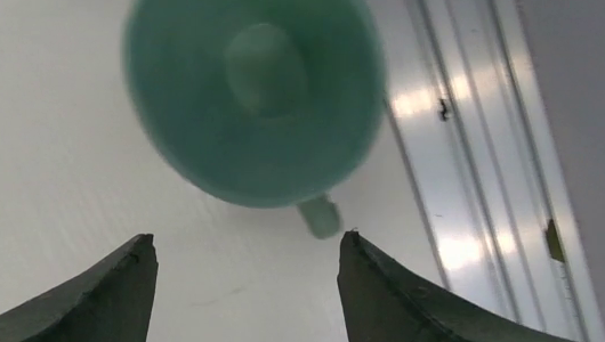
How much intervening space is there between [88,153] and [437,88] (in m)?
0.171

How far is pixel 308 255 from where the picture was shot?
0.786 feet

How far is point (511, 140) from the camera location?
0.253 m

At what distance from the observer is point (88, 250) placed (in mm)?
241

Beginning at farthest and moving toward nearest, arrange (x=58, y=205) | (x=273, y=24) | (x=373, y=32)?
(x=58, y=205)
(x=273, y=24)
(x=373, y=32)

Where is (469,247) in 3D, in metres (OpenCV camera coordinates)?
(0.080, 0.038, 0.247)

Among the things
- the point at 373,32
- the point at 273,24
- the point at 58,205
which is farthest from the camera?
the point at 58,205

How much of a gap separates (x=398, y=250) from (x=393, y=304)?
0.480 feet

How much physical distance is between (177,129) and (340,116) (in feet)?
0.203

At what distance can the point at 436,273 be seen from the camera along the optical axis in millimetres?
242

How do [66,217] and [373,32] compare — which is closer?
[373,32]

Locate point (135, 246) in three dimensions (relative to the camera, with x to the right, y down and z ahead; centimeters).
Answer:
(-4.4, 2.0, 12.5)

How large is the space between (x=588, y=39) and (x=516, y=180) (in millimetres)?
71

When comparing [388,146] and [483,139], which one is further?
[483,139]

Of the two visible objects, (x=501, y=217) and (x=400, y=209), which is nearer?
(x=400, y=209)

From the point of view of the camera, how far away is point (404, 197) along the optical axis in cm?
23.4

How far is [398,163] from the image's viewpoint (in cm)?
23.2

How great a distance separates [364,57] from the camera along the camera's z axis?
17.0cm

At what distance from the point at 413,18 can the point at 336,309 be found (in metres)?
0.143

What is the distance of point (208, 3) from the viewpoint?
7.42 inches

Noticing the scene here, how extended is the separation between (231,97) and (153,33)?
2.18 inches

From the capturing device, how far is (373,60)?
0.164m

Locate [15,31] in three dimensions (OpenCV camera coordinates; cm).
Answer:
(-13.6, -6.7, 22.1)
